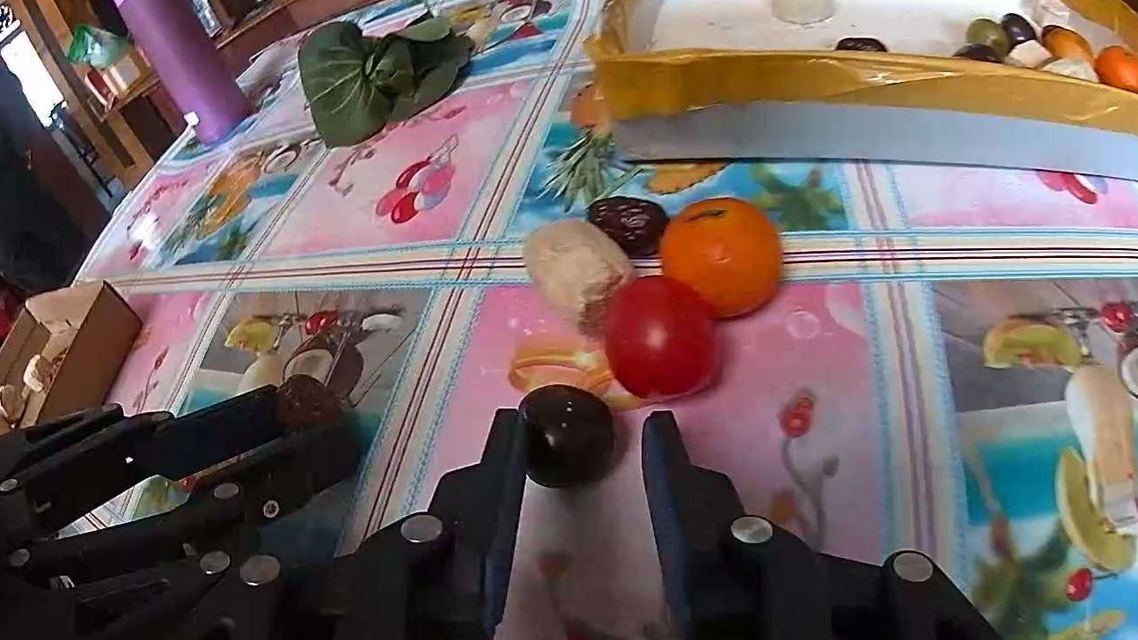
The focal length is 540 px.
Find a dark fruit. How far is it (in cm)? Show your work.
Position in the image: (569, 430)
Opposite edges: (562, 385), (575, 486)
Size in the image = √((575 − 562)² + (486 − 385)²) = 102 px
Real size ≈ 2.5 cm
Depth = focal length × real size / size in the image = 540 × 2.5 / 102 = 13.2 cm
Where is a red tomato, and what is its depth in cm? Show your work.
Position in the image: (663, 346)
Opposite edges: (650, 276), (670, 397)
Size in the image = √((670 − 650)² + (397 − 276)²) = 123 px
Real size ≈ 3.0 cm
Depth = focal length × real size / size in the image = 540 × 3.0 / 123 = 13.2 cm
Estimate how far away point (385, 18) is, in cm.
43.6
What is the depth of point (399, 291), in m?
0.195
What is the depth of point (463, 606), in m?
0.066
